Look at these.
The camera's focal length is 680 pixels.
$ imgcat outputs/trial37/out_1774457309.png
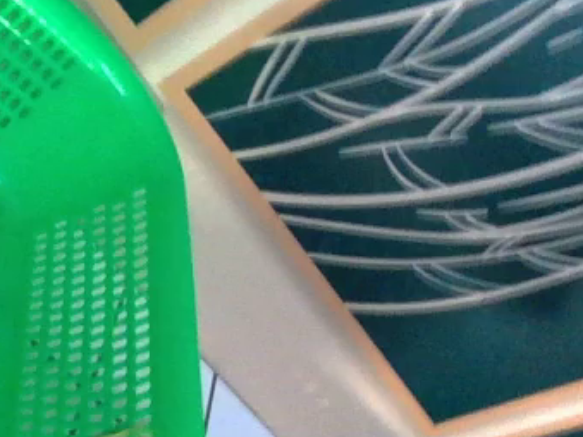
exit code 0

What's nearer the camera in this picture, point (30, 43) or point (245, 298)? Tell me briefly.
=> Going with point (30, 43).
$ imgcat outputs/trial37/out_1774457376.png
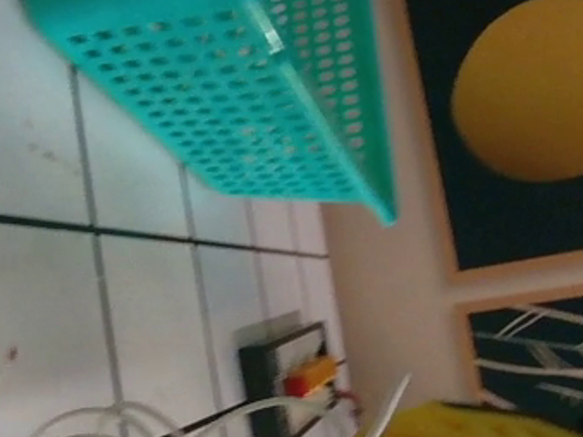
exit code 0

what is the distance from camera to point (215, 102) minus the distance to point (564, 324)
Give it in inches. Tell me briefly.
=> Close to -14.1 inches.
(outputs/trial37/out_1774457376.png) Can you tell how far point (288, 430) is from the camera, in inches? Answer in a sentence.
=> It's roughly 16.5 inches from the lens.
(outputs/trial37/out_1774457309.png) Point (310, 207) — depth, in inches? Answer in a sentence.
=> Point (310, 207) sits about 16.1 inches away.
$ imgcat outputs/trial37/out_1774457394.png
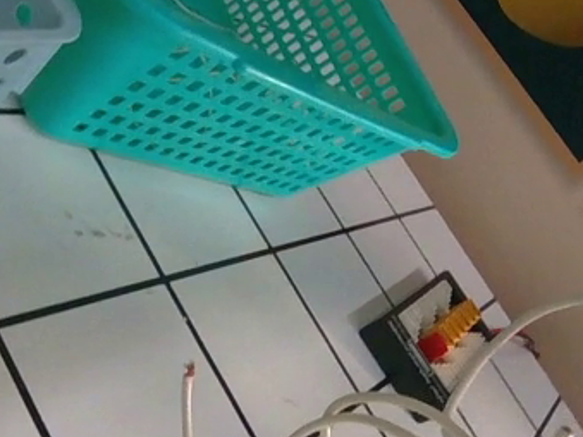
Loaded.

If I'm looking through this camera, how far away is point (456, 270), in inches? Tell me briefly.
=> Around 24.0 inches.
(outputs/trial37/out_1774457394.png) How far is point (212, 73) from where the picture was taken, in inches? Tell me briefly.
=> Looks like 11.2 inches.
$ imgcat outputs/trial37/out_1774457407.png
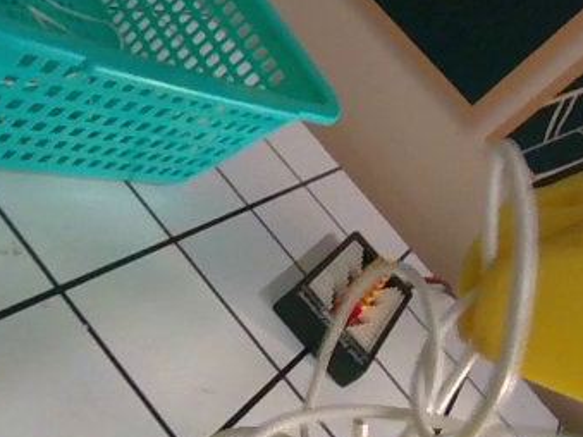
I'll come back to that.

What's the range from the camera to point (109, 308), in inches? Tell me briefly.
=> 12.7 inches, roughly.
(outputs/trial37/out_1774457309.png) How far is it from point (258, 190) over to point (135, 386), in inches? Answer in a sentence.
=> They're about 6.3 inches apart.
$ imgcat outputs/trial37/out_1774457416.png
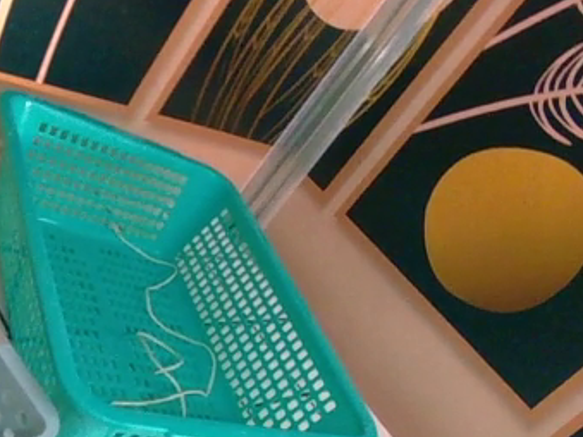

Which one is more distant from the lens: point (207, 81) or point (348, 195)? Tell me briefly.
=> Point (348, 195).
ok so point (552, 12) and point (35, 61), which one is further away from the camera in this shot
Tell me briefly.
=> Probably point (552, 12).
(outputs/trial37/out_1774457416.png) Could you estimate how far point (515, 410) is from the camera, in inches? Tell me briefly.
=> Depth: 29.2 inches.
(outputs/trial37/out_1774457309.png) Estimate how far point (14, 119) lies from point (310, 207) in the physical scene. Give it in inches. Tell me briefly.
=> ~6.8 inches
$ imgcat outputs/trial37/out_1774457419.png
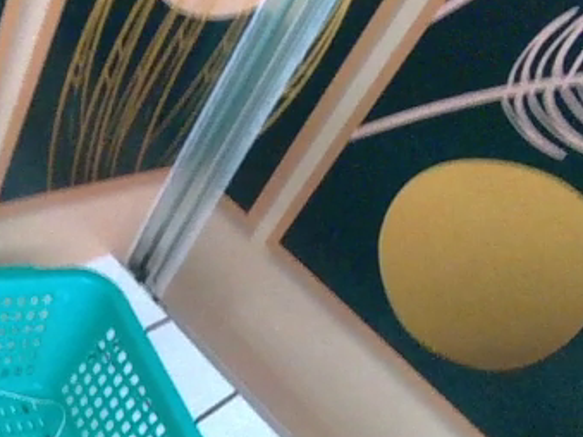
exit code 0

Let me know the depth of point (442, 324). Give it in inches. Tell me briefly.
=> Close to 23.8 inches.
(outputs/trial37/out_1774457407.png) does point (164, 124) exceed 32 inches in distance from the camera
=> no
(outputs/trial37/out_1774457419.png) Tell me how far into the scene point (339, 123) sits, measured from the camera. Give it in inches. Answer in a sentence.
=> Its depth is about 24.2 inches.
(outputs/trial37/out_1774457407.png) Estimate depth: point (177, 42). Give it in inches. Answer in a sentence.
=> Its depth is about 18.2 inches.
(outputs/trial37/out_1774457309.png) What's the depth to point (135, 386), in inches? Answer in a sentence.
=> I'd estimate 10.9 inches.
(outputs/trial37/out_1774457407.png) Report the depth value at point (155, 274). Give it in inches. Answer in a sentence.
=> It's 14.3 inches away.
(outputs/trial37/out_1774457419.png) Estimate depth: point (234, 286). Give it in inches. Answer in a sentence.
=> That's 27.9 inches.
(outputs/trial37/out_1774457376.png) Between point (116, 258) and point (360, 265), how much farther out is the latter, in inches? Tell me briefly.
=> About 16.6 inches further away.
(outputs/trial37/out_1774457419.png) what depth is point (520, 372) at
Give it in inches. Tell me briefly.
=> About 22.8 inches.
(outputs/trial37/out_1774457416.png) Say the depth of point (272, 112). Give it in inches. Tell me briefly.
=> Maybe 33.3 inches.
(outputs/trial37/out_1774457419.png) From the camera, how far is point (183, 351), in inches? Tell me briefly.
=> 25.3 inches or so.
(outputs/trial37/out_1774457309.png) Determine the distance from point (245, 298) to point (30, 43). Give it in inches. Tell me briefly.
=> About 8.2 inches.
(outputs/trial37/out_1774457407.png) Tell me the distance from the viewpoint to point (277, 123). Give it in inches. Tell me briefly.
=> Somewhere near 15.4 inches.
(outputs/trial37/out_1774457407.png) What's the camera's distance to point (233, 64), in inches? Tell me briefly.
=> Depth: 17.3 inches.
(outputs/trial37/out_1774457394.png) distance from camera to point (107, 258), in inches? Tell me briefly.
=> 11.8 inches or so.
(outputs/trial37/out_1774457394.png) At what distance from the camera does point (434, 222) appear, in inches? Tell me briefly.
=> Estimated at 25.0 inches.
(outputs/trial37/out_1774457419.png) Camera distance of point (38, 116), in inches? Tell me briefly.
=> Estimated at 18.2 inches.
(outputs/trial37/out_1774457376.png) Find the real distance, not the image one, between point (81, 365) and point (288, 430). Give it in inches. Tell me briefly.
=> Looks like 7.4 inches.
